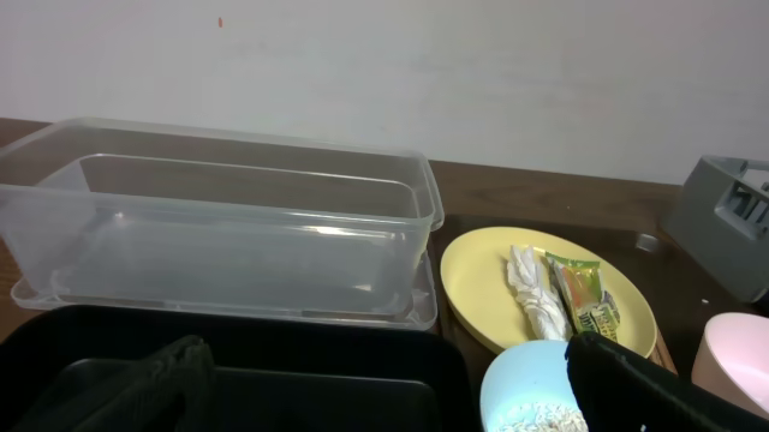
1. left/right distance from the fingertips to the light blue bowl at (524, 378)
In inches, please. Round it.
4 inches right
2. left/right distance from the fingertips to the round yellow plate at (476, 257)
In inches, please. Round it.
4 inches right
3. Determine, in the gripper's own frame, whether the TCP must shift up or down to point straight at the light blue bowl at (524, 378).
down
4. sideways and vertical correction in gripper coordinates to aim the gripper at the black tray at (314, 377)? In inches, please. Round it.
2 inches left; 6 inches down
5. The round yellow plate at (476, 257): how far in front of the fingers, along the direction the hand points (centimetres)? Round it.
26 centimetres
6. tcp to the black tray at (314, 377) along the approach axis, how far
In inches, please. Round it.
5 inches
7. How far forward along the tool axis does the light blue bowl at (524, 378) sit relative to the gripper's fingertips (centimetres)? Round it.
11 centimetres
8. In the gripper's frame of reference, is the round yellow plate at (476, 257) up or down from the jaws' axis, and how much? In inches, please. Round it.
5 inches down
